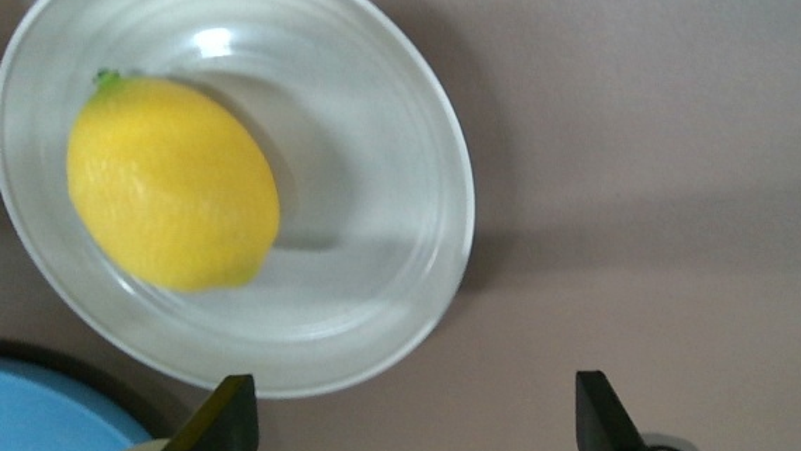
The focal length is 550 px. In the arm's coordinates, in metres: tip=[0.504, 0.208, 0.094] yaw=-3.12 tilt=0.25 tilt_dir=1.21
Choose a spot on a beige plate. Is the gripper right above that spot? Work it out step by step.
Beige plate: pixel (395, 208)
Where the gripper would land: (442, 263)
Gap right in the image ≈ -0.021 m
Gap up in the image ≈ 0.020 m
Image right, in the arm's axes = (cos(yaw), sin(yaw)) = (cos(-3.12), sin(-3.12)) = (-1.000, -0.022)
Image up, in the arm's axes = (-sin(yaw), cos(yaw)) = (0.022, -1.000)
Move = gap right * image right + gap up * image up = -0.021 * (-1.000, -0.022) + 0.020 * (0.022, -1.000) = (0.021, -0.020) m
Goal = tip + move = (0.504, 0.208) + (0.021, -0.020) = (0.525, 0.188) m
Distance to move = sqrt(0.021^2 + (-0.020)^2) = 0.029 m
Lined up (within 0.02 m)? 0.029 >= 0.02, so no
